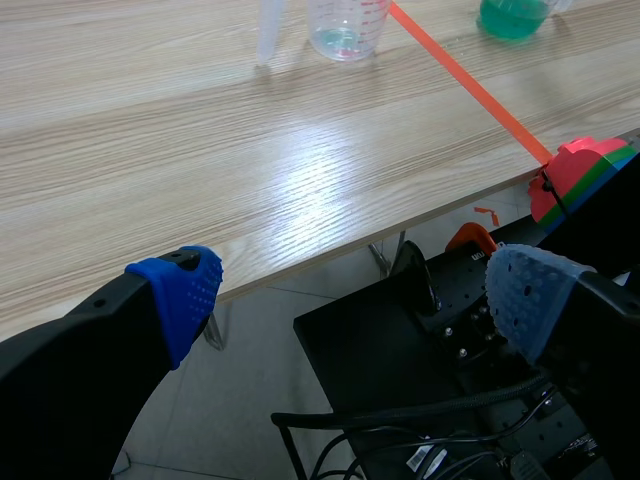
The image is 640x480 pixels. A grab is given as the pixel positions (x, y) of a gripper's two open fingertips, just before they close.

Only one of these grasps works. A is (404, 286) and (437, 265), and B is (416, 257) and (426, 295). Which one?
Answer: A

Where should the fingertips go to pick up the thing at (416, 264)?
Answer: [[409, 281], [431, 269]]

